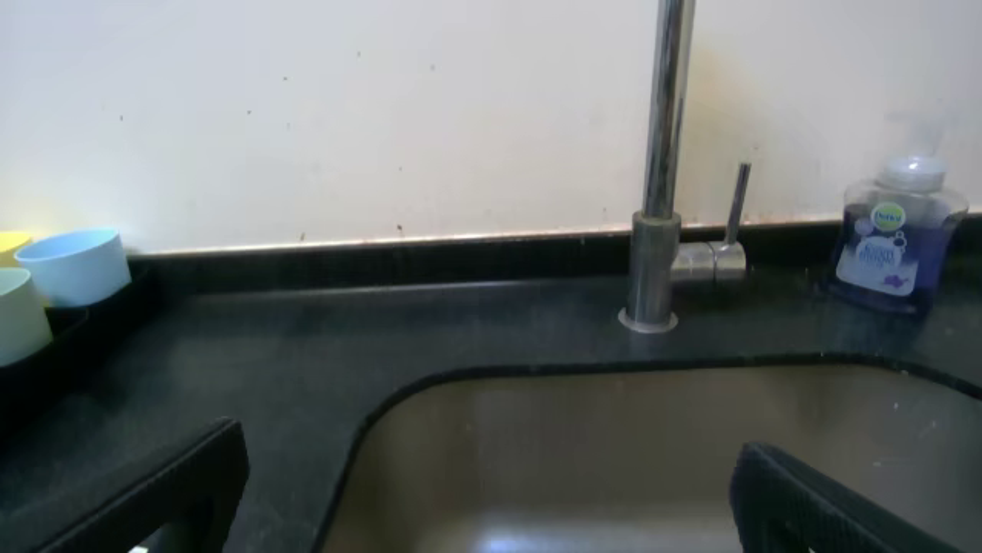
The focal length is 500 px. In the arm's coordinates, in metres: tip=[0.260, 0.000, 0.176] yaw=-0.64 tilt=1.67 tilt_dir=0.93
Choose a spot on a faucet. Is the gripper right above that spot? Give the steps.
Faucet: at (662, 154)
Spot straight below the gripper: below the picture
Offset right in the picture ≈ 0.098 m
Offset up in the picture ≈ 0.292 m
Picture right, in the arm's axes = (cos(yaw), sin(yaw)) = (cos(-0.64), sin(-0.64)) = (0.802, -0.597)
Picture up, in the arm's axes = (-sin(yaw), cos(yaw)) = (0.597, 0.802)
Move = offset right · picture right + offset up · picture up = 0.098 · (0.802, -0.597) + 0.292 · (0.597, 0.802) = (0.253, 0.176) m
Goal = tip + move = (0.260, 0.000) + (0.253, 0.176) = (0.513, 0.176) m
Distance to move = √(0.253² + 0.176²) = 0.308 m
Lined up (within 0.02 m)? 0.308 ≥ 0.02, so no
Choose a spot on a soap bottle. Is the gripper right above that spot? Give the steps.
Soap bottle: at (899, 231)
Spot straight below the gripper: below the picture
Offset right in the picture ≈ 0.264 m
Offset up in the picture ≈ 0.276 m
Picture right, in the arm's axes = (cos(yaw), sin(yaw)) = (cos(-0.64), sin(-0.64)) = (0.802, -0.597)
Picture up, in the arm's axes = (-sin(yaw), cos(yaw)) = (0.597, 0.802)
Move = offset right · picture right + offset up · picture up = 0.264 · (0.802, -0.597) + 0.276 · (0.597, 0.802) = (0.377, 0.064) m
Goal = tip + move = (0.260, 0.000) + (0.377, 0.064) = (0.637, 0.064) m
Distance to move = √(0.377² + 0.064²) = 0.382 m
Lined up (within 0.02 m)? 0.382 ≥ 0.02, so no
